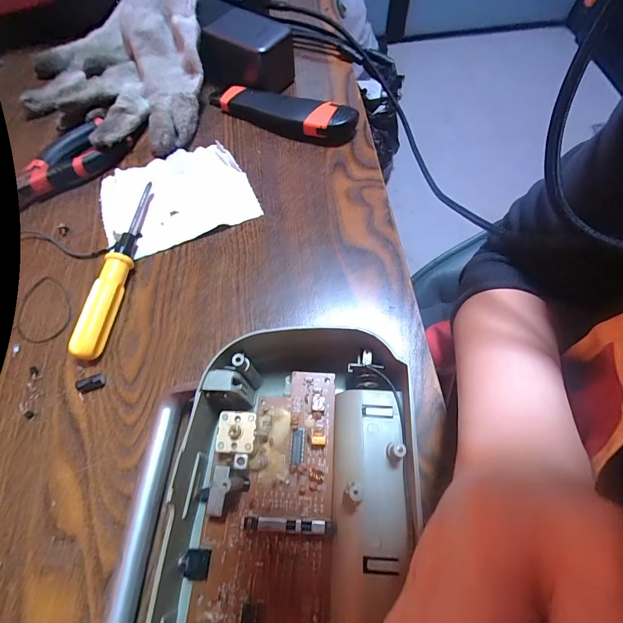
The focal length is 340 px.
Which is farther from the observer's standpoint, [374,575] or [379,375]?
[379,375]

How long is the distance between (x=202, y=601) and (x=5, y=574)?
119mm

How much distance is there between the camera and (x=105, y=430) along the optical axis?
0.739ft

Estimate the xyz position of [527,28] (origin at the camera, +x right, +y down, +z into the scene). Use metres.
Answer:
(0.942, -1.230, 1.492)

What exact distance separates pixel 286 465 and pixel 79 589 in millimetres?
130

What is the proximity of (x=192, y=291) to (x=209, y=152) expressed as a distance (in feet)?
0.512

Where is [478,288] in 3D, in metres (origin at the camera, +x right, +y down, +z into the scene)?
(0.117, -0.016, 0.239)

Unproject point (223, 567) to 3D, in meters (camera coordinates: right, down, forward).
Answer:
(-0.044, 0.130, 0.174)

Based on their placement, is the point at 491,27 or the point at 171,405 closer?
the point at 171,405

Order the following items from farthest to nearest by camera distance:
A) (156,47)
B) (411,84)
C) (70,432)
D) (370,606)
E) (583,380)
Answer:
(411,84), (156,47), (70,432), (583,380), (370,606)

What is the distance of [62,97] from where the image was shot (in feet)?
1.057

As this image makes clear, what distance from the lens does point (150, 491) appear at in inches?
7.97

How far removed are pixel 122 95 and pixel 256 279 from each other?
0.239 meters

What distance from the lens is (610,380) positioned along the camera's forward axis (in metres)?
0.176

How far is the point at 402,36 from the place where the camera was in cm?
156.4

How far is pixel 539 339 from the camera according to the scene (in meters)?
0.195

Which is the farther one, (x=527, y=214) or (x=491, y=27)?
(x=491, y=27)

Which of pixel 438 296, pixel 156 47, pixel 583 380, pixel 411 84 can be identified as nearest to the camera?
pixel 583 380

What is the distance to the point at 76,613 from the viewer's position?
18.3 cm

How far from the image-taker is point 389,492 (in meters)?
0.172

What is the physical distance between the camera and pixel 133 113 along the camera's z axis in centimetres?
33.2

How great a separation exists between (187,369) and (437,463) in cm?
17.7

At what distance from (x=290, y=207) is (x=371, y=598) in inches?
10.74
